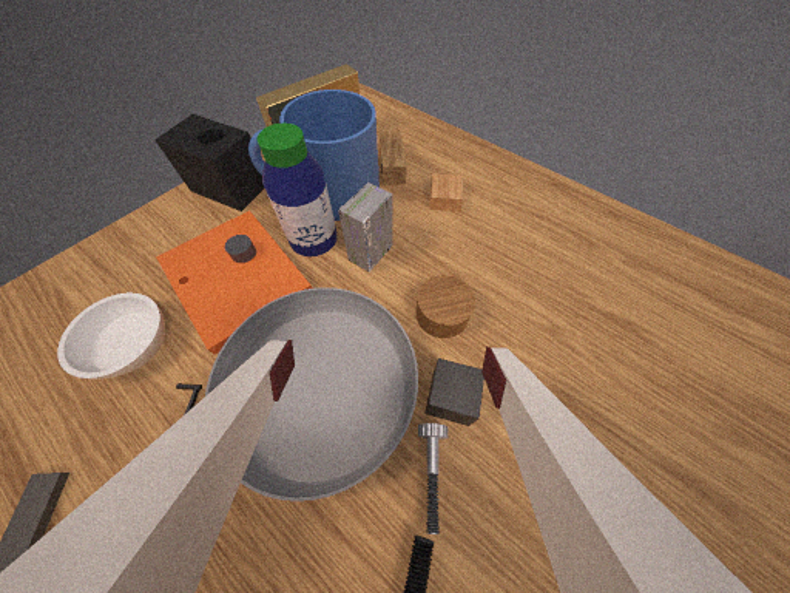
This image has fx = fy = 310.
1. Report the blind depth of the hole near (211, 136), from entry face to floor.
roughly 1 centimeter
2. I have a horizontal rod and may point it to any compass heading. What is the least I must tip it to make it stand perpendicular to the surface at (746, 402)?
roughly 90°
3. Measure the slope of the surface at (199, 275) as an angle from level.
roughly 0°
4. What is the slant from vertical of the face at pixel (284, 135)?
roughly 90°
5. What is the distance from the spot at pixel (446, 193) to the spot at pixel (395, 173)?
roughly 6 centimeters
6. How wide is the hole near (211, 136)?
roughly 2 centimeters
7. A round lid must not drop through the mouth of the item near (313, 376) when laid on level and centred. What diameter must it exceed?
roughly 13 centimeters
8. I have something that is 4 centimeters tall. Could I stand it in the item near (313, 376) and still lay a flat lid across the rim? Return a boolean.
false
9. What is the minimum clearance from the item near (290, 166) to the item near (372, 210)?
roughly 2 centimeters
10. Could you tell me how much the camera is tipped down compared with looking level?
roughly 59°
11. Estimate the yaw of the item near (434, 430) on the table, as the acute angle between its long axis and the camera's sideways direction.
roughly 86°
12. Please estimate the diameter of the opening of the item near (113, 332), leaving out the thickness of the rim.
roughly 6 centimeters
